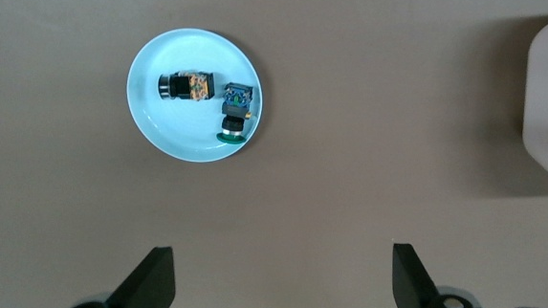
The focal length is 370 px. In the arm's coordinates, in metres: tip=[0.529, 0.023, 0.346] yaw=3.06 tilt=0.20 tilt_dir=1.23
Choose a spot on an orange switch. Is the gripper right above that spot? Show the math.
Orange switch: pixel (187, 85)
Going straight down, the gripper lands at: (314, 84)
Offset right in the image ≈ -0.163 m
Offset up in the image ≈ 0.008 m
Image right, in the arm's axes = (cos(yaw), sin(yaw)) = (cos(3.06), sin(3.06)) = (-0.997, 0.082)
Image up, in the arm's axes = (-sin(yaw), cos(yaw)) = (-0.082, -0.997)
Move = offset right · image right + offset up · image up = -0.163 · (-0.997, 0.082) + 0.008 · (-0.082, -0.997) = (0.162, -0.021) m
New position = tip + move = (0.529, 0.023) + (0.162, -0.021) = (0.691, 0.002) m
Length of the move = √(0.162² + (-0.021)²) = 0.163 m
Lined up (within 0.02 m)? 0.163 ≥ 0.02, so no
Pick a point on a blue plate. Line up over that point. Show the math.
Blue plate: pixel (154, 130)
Going straight down, the gripper lands at: (314, 84)
Offset right in the image ≈ -0.228 m
Offset up in the image ≈ -0.061 m
Image right, in the arm's axes = (cos(yaw), sin(yaw)) = (cos(3.06), sin(3.06)) = (-0.997, 0.082)
Image up, in the arm's axes = (-sin(yaw), cos(yaw)) = (-0.082, -0.997)
Move = offset right · image right + offset up · image up = -0.228 · (-0.997, 0.082) + (-0.061) · (-0.082, -0.997) = (0.232, 0.042) m
New position = tip + move = (0.529, 0.023) + (0.232, 0.042) = (0.761, 0.065) m
Length of the move = √(0.232² + 0.042²) = 0.236 m
Lined up before the move (within 0.02 m)? 0.236 ≥ 0.02, so no
